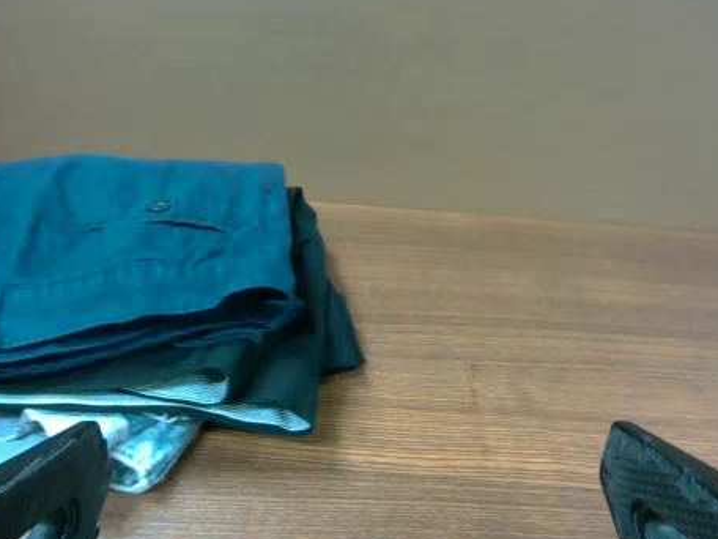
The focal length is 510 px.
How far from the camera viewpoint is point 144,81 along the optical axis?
0.562 m

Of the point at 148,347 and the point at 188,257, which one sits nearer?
the point at 148,347

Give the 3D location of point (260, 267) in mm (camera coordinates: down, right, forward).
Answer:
(-1, -57, 297)

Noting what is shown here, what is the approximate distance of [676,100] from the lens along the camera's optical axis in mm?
543

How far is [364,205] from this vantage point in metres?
0.627

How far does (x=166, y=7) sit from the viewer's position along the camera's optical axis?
519mm

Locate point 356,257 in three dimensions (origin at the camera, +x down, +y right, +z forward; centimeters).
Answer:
(-1.2, -0.2, 51.3)

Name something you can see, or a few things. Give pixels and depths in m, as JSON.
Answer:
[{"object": "pale striped cloth", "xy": [148, 449], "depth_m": 0.265}, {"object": "black garment", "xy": [320, 322], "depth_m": 0.327}, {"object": "shorts", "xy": [76, 251], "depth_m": 0.302}]

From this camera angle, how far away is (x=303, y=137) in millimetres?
587

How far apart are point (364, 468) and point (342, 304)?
0.408ft

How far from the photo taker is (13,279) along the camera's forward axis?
0.277 m

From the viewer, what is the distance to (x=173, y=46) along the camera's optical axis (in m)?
0.540

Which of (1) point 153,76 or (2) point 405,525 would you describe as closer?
(2) point 405,525

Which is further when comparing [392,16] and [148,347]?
[392,16]

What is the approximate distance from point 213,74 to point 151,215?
27.2 centimetres

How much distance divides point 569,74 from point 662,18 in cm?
9.7

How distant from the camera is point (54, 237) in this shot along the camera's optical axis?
31.2 cm

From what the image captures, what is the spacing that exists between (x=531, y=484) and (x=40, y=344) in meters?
0.277
